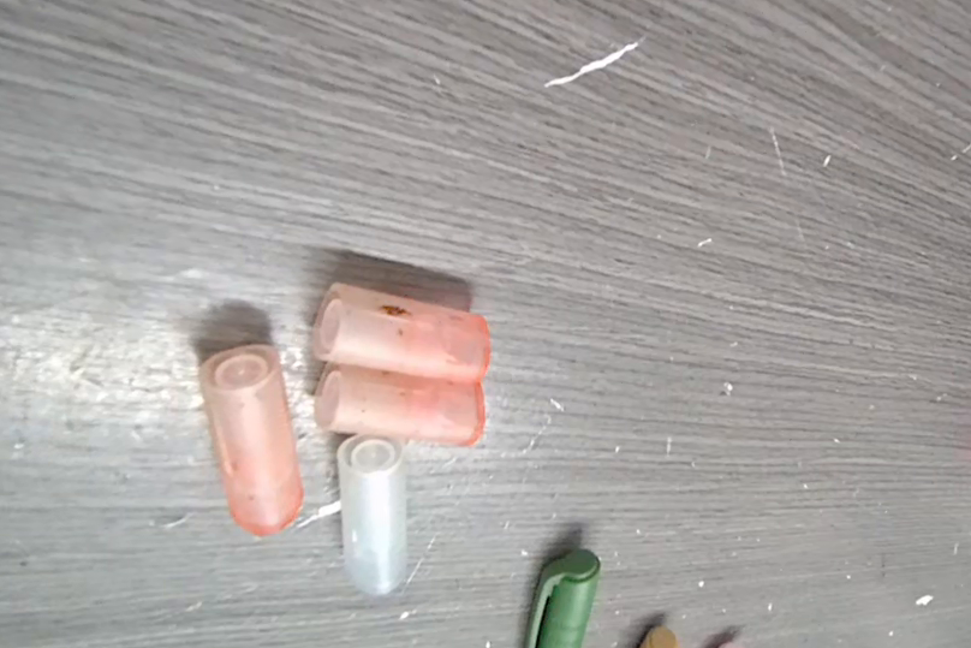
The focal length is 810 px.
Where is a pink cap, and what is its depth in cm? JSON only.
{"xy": [248, 408], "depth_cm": 15.8}
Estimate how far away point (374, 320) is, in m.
0.17
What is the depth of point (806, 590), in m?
0.33
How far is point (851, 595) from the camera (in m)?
0.36
